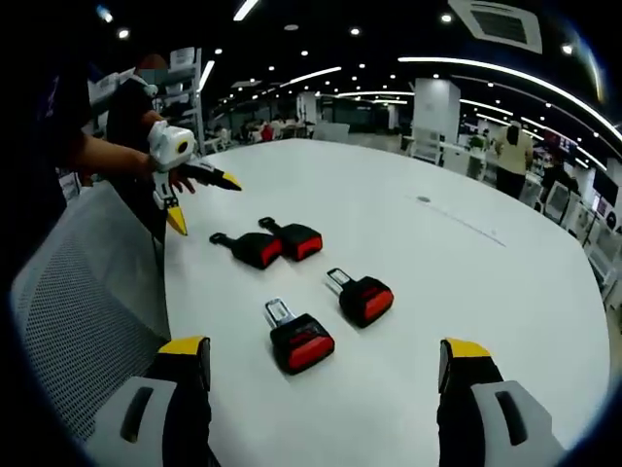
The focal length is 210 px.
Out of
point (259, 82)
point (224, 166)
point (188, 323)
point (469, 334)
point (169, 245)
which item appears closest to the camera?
point (469, 334)

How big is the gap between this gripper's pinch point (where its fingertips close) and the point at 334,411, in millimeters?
91

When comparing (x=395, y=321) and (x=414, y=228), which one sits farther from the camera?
(x=414, y=228)

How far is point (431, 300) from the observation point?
0.776 feet

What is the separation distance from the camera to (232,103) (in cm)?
508.6

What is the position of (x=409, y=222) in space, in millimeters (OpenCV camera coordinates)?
(193, -41, 405)

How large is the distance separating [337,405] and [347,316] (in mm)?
105

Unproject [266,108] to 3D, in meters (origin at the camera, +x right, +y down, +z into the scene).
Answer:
(-1.655, -4.314, 5.553)

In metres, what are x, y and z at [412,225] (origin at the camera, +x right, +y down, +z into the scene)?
(0.196, -0.034, 0.396)

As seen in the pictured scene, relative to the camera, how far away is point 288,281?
0.914 feet

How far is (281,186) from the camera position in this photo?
1.982ft

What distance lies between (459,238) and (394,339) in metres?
0.278

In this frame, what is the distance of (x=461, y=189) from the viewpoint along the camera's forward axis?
1.999 ft

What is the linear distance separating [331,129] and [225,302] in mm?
1762

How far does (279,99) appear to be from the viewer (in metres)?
5.497

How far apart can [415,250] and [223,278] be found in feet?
1.028

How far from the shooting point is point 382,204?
1.557ft

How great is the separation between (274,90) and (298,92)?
2.611ft

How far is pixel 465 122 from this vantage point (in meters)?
3.740

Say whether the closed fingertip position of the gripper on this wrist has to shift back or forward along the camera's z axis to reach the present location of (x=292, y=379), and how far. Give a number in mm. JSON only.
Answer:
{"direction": "forward", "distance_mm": 40}

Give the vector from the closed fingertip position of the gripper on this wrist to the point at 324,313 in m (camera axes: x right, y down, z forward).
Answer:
(0.003, 0.023, 0.108)

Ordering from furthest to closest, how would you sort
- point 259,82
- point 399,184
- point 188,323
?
point 259,82 > point 399,184 > point 188,323

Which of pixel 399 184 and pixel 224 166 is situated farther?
pixel 224 166

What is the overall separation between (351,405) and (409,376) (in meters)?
0.065

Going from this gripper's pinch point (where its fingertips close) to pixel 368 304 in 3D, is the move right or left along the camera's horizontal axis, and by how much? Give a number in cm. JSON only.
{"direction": "right", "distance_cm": 5.0}

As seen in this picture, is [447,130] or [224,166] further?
[447,130]

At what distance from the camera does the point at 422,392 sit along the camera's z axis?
14.1cm
